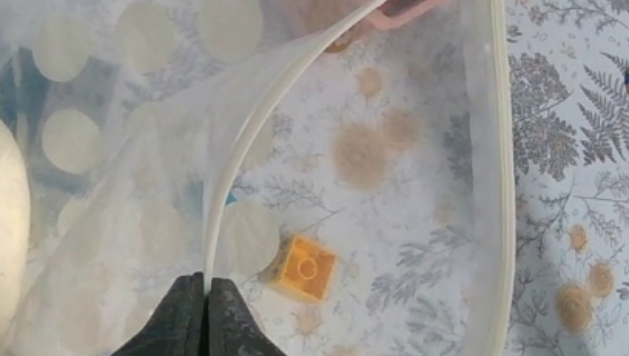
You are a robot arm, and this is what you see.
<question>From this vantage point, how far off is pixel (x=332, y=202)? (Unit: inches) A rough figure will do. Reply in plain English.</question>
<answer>It's roughly 17in from the lens.</answer>
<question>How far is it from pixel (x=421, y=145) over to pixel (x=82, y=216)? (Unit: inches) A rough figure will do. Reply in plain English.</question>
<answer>Approximately 13in.</answer>
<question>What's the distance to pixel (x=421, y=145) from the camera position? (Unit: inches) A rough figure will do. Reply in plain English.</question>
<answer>I'd say 19in.</answer>
